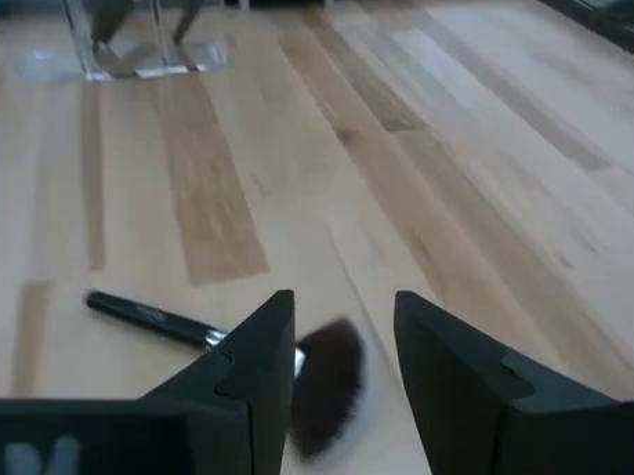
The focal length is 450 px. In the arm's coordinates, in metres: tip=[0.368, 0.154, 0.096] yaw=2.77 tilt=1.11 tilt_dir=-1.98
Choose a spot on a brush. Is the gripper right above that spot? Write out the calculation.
Brush: at (330, 391)
Going straight down, the gripper lands at: (306, 452)
Offset right in the picture ≈ 0.012 m
Offset up in the picture ≈ 0.027 m
Picture right, in the arm's axes = (cos(yaw), sin(yaw)) = (cos(2.77), sin(2.77)) = (-0.932, 0.363)
Picture up, in the arm's axes = (-sin(yaw), cos(yaw)) = (-0.363, -0.932)
Move = offset right * picture right + offset up * picture up = 0.012 * (-0.932, 0.363) + 0.027 * (-0.363, -0.932) = (-0.021, -0.021) m
New position = tip + move = (0.368, 0.154) + (-0.021, -0.021) = (0.347, 0.133) m
Distance to move = sqrt((-0.021)^2 + (-0.021)^2) = 0.030 m
Lined up (within 0.02 m)? 0.030 >= 0.02, so no
